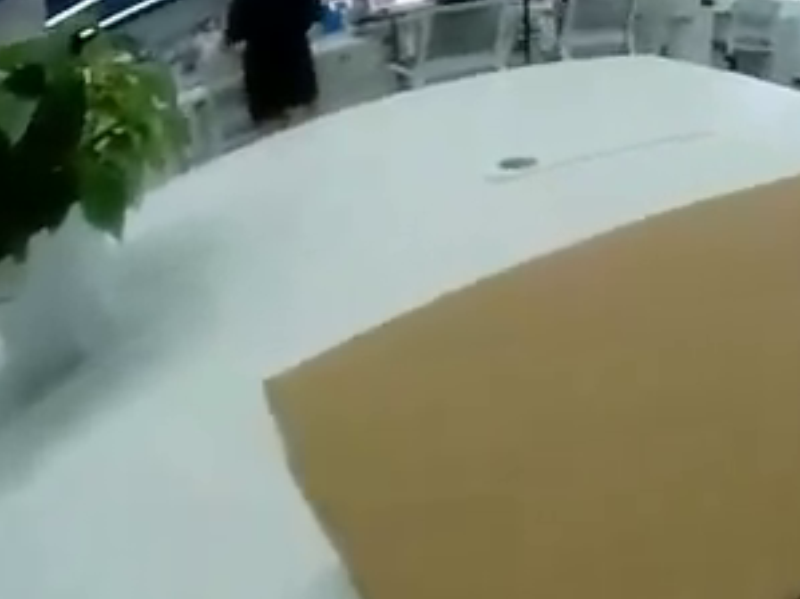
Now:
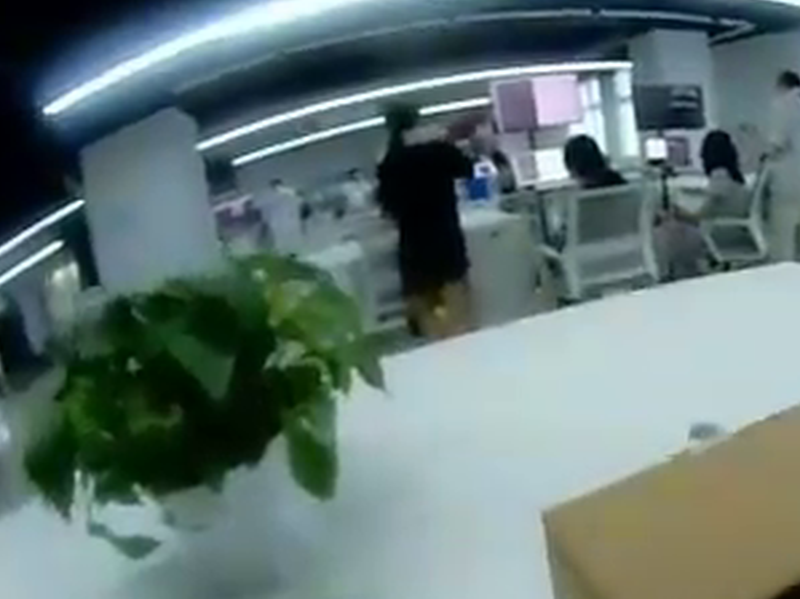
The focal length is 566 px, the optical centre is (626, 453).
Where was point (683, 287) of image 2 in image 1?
[528, 72]
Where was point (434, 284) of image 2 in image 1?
[278, 110]
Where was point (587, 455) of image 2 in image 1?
[392, 191]
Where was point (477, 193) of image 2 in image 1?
[332, 27]
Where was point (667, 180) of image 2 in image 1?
[530, 3]
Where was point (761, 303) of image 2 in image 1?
[600, 79]
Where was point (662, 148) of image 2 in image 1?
out of view
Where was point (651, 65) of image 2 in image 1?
out of view
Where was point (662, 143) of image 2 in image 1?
out of view
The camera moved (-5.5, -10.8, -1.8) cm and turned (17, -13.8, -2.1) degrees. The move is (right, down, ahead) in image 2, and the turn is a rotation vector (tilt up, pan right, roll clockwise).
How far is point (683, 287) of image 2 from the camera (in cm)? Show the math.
In image 1: (528, 72)
Lens distortion: too large to triangulate
Depth ≈ 116.8 cm
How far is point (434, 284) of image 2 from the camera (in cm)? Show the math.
In image 1: (278, 110)
Lens distortion: too large to triangulate
Depth ≈ 262.0 cm
